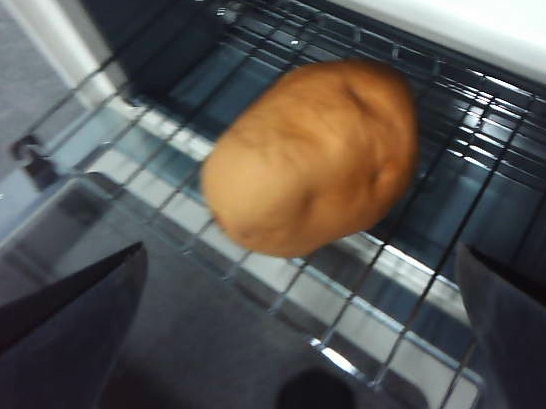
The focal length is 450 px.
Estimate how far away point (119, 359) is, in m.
0.25
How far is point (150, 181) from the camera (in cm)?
26.3
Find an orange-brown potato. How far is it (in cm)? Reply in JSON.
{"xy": [314, 163], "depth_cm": 14.3}
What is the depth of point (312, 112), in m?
0.15
